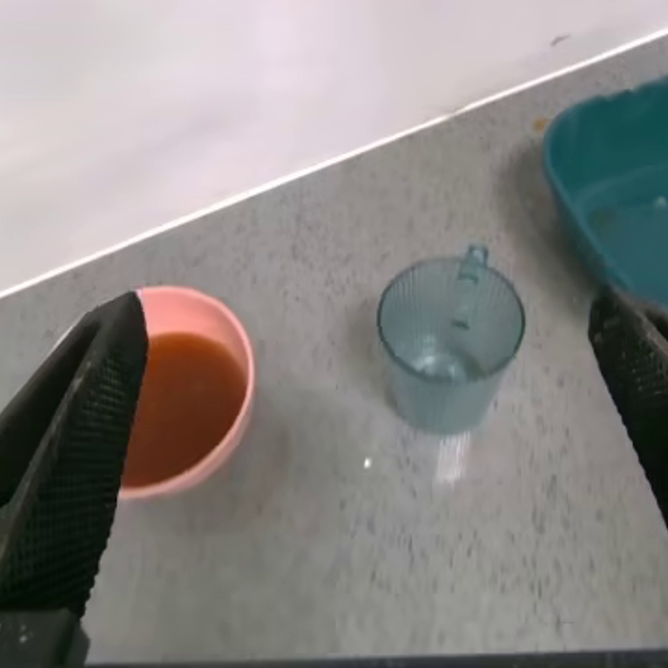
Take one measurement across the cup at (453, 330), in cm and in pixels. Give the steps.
Real size ≈ 11.2 cm
Edge pixels: (437, 259), (474, 425)
Apparent size = √((474 − 437)² + (425 − 259)²) = 170 px
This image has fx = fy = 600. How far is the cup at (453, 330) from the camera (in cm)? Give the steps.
Distance = focal length × real size ÷ apparent size = 600 × 11.2 ÷ 170 = 39.5 cm
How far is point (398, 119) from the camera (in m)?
0.550
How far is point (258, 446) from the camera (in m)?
0.437
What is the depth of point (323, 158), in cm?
55.3
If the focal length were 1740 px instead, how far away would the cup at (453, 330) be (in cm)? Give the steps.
Distance = focal length × real size ÷ apparent size = 1740 × 11.2 ÷ 170 = 114.6 cm
